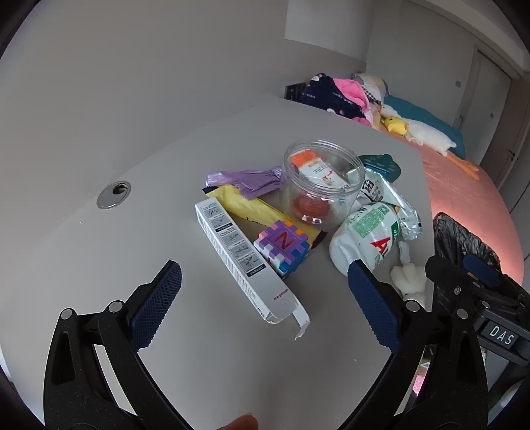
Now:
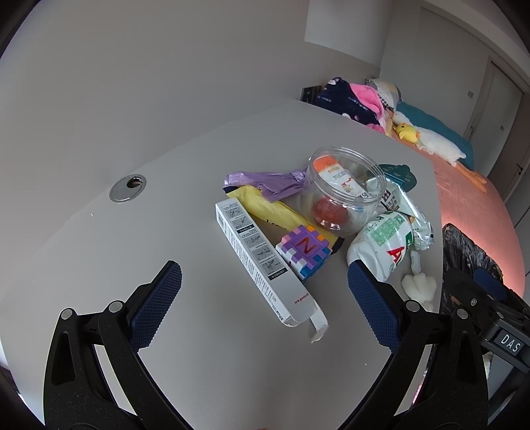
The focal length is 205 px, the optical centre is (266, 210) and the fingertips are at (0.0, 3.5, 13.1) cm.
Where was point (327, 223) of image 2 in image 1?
[309, 218]
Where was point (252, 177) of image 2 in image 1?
[231, 176]
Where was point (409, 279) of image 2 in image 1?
[398, 270]
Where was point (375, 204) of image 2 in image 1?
[354, 196]
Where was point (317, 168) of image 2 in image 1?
[297, 163]
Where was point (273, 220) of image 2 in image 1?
[253, 218]
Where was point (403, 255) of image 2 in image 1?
[390, 246]
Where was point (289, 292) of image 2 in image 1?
[267, 289]
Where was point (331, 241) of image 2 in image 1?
[311, 235]
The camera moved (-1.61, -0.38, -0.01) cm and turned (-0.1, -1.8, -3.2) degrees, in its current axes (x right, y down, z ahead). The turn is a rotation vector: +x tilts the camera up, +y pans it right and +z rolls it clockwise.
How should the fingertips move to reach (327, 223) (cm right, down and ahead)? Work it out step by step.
In image 1: (309, 218)
Lens distortion: too large to triangulate
Depth by eye ≈ 19.9 cm
Right of the camera ≈ 6.2 cm
Down from the camera ≈ 1.3 cm
Offset = (right, down, depth) - fingertips = (6.2, 1.3, 19.9) - (0.0, 3.5, 13.1) = (6.2, -2.2, 6.8) cm
Between the fingers? no
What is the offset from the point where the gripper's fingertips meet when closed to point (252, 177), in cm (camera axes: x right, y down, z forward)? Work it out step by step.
In image 1: (231, 176)
Lens distortion: too large to triangulate
Depth by eye ≈ 24.4 cm
Right of the camera = (x - centre x) * depth / focal length = (252 - 266) * 24.4 / 205 = -1.7 cm
Down from the camera = (y - centre y) * depth / focal length = (177 - 210) * 24.4 / 205 = -3.9 cm
Offset = (right, down, depth) - fingertips = (-1.7, -3.9, 24.4) - (0.0, 3.5, 13.1) = (-1.7, -7.4, 11.3) cm
Between the fingers? no
